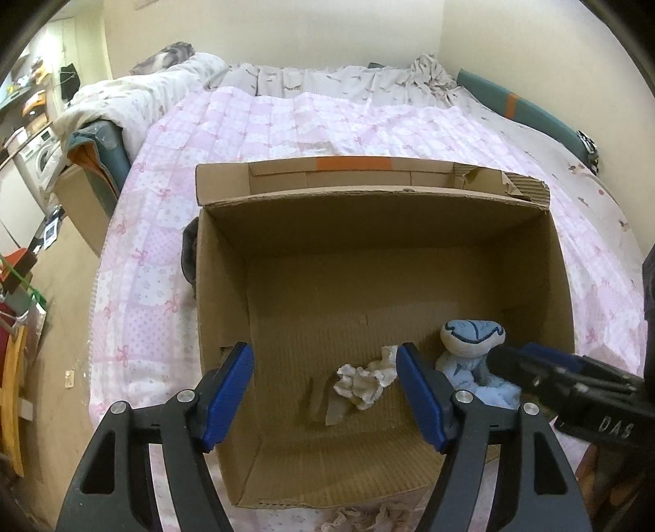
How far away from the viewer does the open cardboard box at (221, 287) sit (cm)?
I'd estimate 15.3 cm.
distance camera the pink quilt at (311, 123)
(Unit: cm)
The camera is 49.9 cm from the pink quilt at (311, 123).
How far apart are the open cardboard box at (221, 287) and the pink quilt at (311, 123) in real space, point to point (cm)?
Looks like 50.1 cm.
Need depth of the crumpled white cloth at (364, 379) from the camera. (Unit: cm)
18.9 cm or so.
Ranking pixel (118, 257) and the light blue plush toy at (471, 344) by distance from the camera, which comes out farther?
The farther one is pixel (118, 257).
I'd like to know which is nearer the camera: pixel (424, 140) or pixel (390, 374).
Pixel (390, 374) is closest.
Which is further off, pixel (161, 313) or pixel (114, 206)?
Pixel (114, 206) is the more distant one.
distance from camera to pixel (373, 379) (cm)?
18.5 cm or so.
